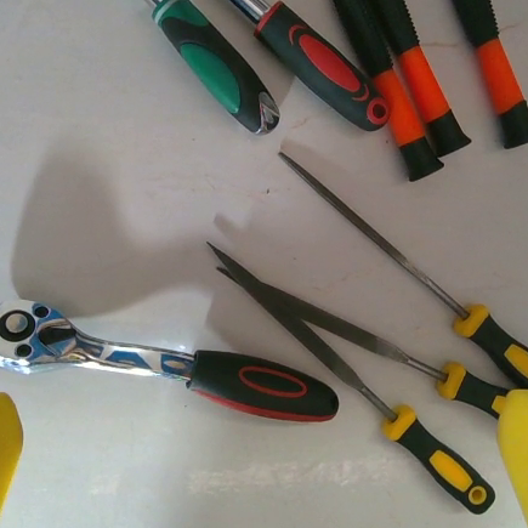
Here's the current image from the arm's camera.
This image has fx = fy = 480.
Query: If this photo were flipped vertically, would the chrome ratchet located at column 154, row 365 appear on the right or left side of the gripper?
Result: left
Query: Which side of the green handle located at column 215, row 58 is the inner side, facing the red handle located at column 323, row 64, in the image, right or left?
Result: right
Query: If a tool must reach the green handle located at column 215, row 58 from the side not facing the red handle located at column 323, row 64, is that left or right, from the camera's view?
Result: left
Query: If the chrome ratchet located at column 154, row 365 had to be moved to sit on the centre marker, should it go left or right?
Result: right
